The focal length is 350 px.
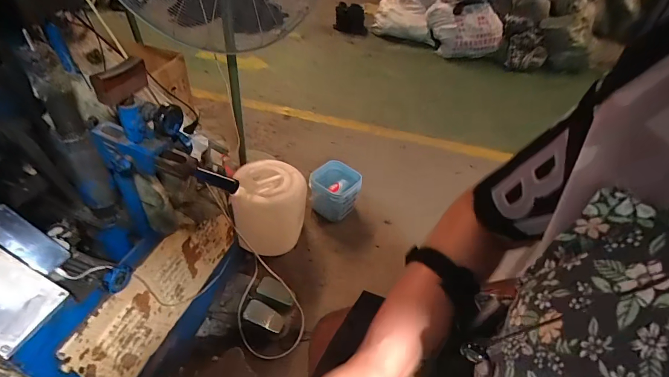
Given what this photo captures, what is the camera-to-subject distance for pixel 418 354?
30.7 centimetres

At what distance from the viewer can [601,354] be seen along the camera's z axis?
0.17m

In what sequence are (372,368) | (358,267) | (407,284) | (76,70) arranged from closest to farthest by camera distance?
(372,368)
(407,284)
(76,70)
(358,267)

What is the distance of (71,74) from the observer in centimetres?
73.4

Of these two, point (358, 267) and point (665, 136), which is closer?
point (665, 136)

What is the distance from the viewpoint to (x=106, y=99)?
524 mm

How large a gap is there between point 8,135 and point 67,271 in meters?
0.31

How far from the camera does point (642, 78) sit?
0.604 ft

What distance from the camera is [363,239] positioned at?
166.3cm

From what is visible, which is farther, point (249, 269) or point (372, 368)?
point (249, 269)

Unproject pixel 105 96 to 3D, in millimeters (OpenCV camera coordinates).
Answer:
(-342, -138, 518)

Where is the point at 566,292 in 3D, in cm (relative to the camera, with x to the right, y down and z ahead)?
(13.6, 6.1, 20.3)

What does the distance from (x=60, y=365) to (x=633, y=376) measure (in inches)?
34.73

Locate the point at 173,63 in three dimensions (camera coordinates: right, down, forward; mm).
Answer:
(-559, -435, 1201)

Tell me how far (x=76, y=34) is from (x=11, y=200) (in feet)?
1.54

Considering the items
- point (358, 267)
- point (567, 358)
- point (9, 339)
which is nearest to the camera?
point (567, 358)

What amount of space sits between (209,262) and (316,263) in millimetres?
532

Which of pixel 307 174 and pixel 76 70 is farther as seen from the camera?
pixel 307 174

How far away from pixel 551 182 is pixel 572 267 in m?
0.08

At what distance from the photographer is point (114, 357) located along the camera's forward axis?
2.629ft

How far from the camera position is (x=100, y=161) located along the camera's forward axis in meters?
0.70

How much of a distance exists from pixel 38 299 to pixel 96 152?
28.3cm

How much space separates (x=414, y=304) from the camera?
323mm
